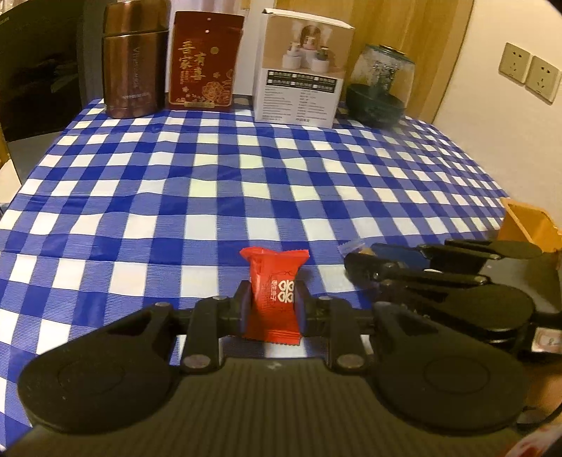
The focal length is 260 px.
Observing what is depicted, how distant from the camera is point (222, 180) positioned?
0.914ft

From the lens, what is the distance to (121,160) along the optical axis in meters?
0.28

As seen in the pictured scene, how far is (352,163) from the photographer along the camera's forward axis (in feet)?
1.17

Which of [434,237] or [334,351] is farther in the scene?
[434,237]

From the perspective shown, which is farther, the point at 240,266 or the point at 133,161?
the point at 133,161

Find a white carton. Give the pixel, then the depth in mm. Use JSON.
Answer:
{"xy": [304, 67], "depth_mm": 349}

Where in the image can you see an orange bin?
(530, 225)

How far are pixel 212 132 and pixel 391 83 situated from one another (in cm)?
34.1

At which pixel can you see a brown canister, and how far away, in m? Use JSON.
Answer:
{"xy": [134, 60], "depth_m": 0.299}

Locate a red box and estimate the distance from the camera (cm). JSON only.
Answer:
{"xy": [206, 60], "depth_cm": 34.4}

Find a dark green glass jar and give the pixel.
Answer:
(381,90)

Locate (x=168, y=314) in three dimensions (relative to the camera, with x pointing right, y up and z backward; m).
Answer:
(-0.038, -0.033, -0.085)

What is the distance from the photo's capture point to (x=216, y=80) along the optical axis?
37.2cm

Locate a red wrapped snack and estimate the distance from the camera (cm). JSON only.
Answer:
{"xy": [276, 292], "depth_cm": 15.0}

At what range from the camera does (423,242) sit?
0.859 feet

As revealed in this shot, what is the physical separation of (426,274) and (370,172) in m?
0.24

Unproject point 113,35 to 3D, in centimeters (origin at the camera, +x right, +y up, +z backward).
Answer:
(-23.8, 27.8, -26.0)

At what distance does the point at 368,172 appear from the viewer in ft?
1.14

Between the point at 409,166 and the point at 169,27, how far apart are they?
457mm

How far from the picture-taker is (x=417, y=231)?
273 millimetres

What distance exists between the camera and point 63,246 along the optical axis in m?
0.17

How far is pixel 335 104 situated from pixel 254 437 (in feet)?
1.46

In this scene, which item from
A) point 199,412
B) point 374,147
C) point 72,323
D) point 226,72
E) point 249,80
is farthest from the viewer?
point 249,80
